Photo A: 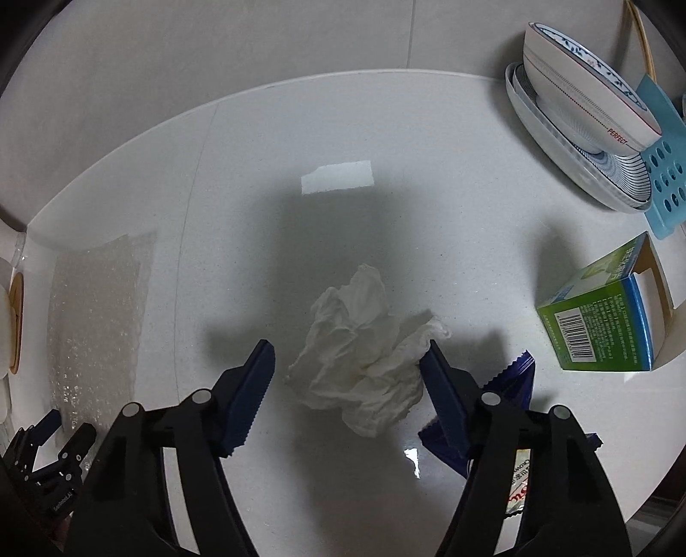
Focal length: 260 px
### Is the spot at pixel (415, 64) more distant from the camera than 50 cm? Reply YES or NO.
NO

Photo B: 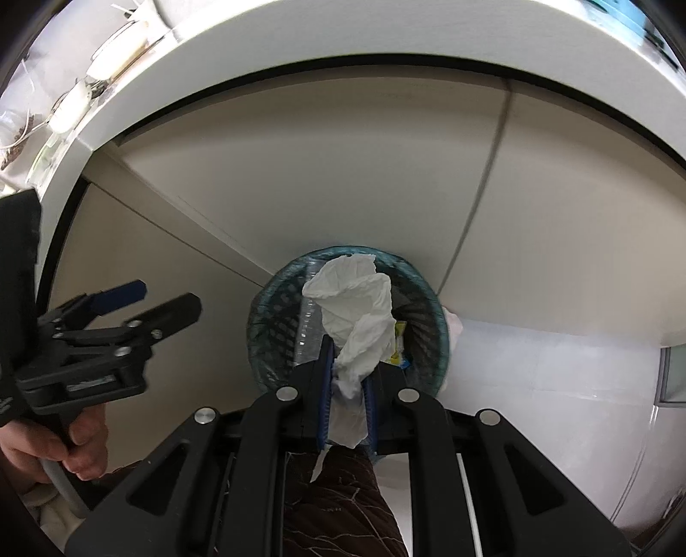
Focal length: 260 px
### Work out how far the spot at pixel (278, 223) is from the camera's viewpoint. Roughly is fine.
~36 cm

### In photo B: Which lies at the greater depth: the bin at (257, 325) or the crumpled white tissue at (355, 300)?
the bin

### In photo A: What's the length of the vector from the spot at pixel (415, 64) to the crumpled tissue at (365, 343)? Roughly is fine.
~26 cm

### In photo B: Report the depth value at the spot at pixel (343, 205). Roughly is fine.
~27 cm

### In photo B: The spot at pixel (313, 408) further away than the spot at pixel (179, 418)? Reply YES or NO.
NO

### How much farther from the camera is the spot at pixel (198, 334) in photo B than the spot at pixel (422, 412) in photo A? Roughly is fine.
35 cm

